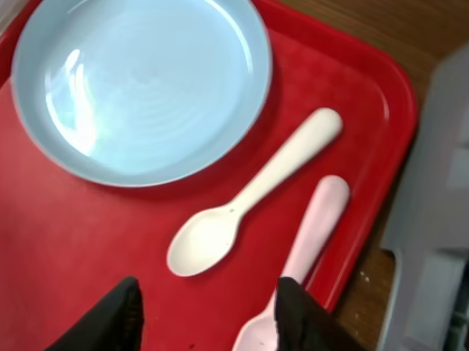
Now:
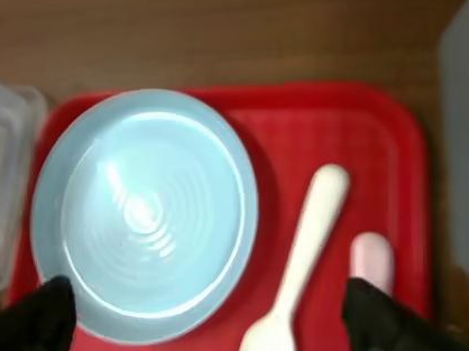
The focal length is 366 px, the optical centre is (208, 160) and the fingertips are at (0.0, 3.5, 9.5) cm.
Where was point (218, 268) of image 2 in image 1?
[191, 153]
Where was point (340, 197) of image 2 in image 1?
[326, 140]
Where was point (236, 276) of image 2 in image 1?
[204, 165]
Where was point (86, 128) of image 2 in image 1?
out of view
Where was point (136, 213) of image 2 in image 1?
[136, 76]
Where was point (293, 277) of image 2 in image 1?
[258, 186]
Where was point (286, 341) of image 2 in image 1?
[230, 234]
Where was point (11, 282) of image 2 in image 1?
out of view
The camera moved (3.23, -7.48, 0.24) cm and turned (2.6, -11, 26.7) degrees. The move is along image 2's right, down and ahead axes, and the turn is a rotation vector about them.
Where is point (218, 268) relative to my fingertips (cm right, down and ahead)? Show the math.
In image 1: (191, 153)
Lens distortion: small
Corrected for the turn = (191, 153) rotated by (-2.6, 11, -26.7) degrees = (262, 161)
Parallax in y = 161 - 268 = -107 px
Pixels from centre = 161 - 160 = 1 px
Depth = (focal length * move down - pixels from centre * move ahead) / parallax = (366 * (-7.48) - 1 * 0.24) / (-107) = (-2737.68 - 0.24) / (-107) = -2737.92 / (-107) = 25.6 cm
Right of the camera = (x - centre x) * depth / focal length = (218 - 208) * 25.6 / 366 = 0.7 cm
Down from the camera = (y - centre y) * depth / focal length = (268 - 160) * 25.6 / 366 = 7.6 cm
Offset = (right, down, depth) - fingertips = (0.7, 7.6, 25.6) - (0.0, 3.5, 9.5) = (0.7, 4.1, 16.1) cm
Would closing now pinch that exact spot? no
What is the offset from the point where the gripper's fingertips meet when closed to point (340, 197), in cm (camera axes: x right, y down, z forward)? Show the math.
In image 1: (326, 140)
Lens distortion: small
Corrected for the turn = (326, 140) rotated by (-2.6, 11, -26.7) degrees = (386, 83)
Parallax in y = 83 - 197 = -114 px
Pixels from centre = 83 - 160 = -77 px
Depth = (focal length * move down - pixels from centre * move ahead) / parallax = (366 * (-7.48) - (-77) * 0.24) / (-114) = (-2737.68 - (-18.48)) / (-114) = -2719.2 / (-114) = 23.9 cm
Right of the camera = (x - centre x) * depth / focal length = (340 - 208) * 23.9 / 366 = 8.6 cm
Down from the camera = (y - centre y) * depth / focal length = (197 - 160) * 23.9 / 366 = 2.4 cm
Offset = (right, down, depth) - fingertips = (8.6, 2.4, 23.9) - (0.0, 3.5, 9.5) = (8.6, -1.1, 14.4) cm
Would closing now pinch that exact spot? no
